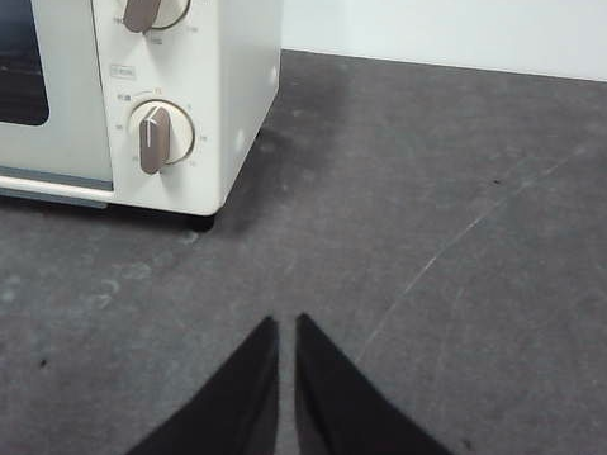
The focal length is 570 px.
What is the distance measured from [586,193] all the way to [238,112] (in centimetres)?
28.9

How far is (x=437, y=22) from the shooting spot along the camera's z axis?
2.167 ft

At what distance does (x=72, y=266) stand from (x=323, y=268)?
0.483ft

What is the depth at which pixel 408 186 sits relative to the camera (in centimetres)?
44.3

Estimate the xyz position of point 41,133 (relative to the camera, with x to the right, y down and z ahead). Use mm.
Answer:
(-151, -54, 322)

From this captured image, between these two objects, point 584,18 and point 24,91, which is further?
point 584,18

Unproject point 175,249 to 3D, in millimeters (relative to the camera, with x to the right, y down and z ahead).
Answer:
(-79, 13, 352)

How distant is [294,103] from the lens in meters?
0.560

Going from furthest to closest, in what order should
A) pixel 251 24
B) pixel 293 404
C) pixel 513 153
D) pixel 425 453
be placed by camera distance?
1. pixel 513 153
2. pixel 251 24
3. pixel 293 404
4. pixel 425 453

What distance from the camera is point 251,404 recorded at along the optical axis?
85 mm

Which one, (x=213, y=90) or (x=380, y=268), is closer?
(x=213, y=90)

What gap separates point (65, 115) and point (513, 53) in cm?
54.1

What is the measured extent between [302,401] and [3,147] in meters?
0.296

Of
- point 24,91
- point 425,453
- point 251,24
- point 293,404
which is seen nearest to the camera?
point 425,453

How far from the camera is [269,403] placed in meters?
0.102

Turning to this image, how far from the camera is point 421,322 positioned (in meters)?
0.319

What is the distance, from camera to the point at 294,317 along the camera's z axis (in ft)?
1.025

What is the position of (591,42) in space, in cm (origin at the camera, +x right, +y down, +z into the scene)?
(32.6, -21.1, 65.3)

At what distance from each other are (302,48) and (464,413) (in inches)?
20.89

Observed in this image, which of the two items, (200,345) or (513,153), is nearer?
(200,345)

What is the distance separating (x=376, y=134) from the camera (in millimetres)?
517

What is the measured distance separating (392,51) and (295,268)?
42.9 cm

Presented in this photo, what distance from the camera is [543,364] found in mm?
303
